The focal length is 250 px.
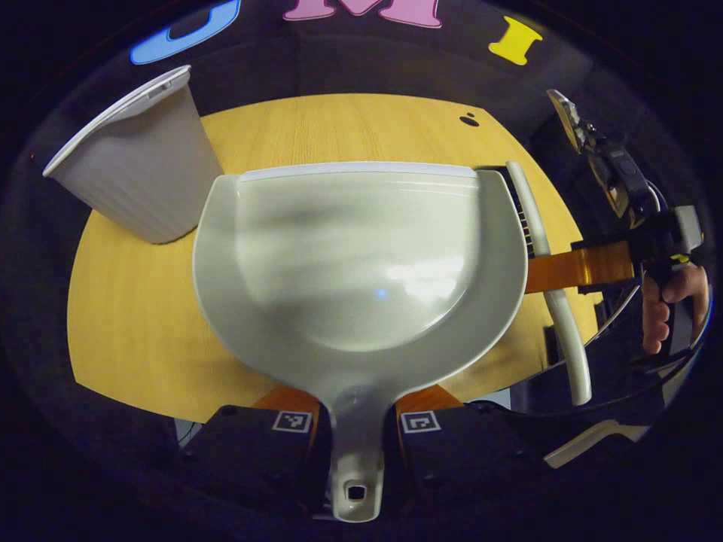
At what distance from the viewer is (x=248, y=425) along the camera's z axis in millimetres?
59

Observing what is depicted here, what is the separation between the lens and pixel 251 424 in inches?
2.37

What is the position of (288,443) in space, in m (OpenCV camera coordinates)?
(-0.022, 0.060, 0.053)

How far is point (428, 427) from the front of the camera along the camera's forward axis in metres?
0.063

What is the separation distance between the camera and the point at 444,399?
0.281 ft

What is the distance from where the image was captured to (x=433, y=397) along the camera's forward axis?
0.087 meters

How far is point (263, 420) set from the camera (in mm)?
64

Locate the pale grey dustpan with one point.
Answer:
(363, 263)

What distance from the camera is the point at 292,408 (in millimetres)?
84

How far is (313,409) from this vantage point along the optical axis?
0.083 meters

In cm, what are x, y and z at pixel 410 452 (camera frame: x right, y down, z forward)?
(1.5, 6.0, 5.0)

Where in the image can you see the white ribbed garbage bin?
(132,176)
